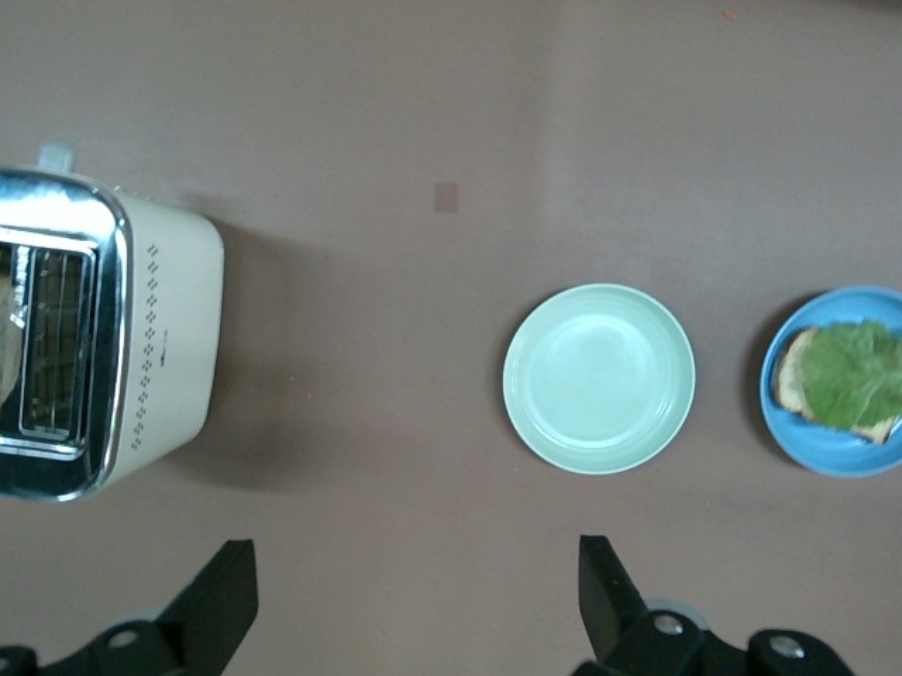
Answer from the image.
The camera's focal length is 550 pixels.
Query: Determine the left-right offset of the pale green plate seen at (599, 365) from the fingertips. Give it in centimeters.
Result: right 16.1
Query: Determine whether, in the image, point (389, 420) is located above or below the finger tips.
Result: above
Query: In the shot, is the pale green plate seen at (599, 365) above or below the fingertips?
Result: above
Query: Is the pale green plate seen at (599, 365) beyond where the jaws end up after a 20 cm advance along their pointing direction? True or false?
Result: true
